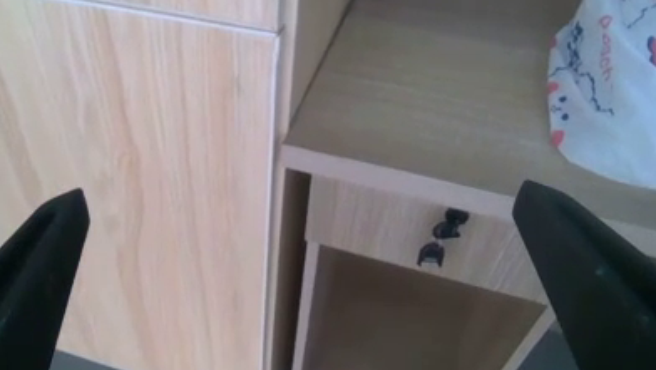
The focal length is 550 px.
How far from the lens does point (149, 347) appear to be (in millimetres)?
849

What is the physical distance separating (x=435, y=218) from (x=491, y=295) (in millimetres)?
387

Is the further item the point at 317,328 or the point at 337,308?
the point at 337,308

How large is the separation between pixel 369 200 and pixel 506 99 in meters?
0.180

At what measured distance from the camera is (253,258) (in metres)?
0.638

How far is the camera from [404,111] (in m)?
0.572

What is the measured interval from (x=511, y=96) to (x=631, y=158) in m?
0.142

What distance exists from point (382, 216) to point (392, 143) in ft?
0.251

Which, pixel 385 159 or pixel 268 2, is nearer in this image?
pixel 268 2

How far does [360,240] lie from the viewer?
594 mm

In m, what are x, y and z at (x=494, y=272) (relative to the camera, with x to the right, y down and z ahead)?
(0.167, 0.091, 0.582)

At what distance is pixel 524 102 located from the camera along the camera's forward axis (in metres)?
0.598

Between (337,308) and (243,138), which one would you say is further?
(337,308)

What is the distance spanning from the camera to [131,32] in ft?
1.539

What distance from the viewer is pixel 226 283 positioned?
2.234 feet

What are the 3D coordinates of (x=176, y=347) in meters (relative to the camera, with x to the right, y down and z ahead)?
(-0.237, 0.258, 0.826)

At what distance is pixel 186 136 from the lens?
535 millimetres

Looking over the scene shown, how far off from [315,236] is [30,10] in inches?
14.08

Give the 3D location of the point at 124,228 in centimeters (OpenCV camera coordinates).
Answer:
(-25.2, 5.5, 65.4)

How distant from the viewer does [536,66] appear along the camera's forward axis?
649 mm

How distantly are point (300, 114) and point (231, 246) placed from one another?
7.23 inches

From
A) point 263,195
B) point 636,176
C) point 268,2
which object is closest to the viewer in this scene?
point 268,2

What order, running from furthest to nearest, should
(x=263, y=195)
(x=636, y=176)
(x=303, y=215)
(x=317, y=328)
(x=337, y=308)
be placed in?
(x=337, y=308) → (x=317, y=328) → (x=303, y=215) → (x=263, y=195) → (x=636, y=176)
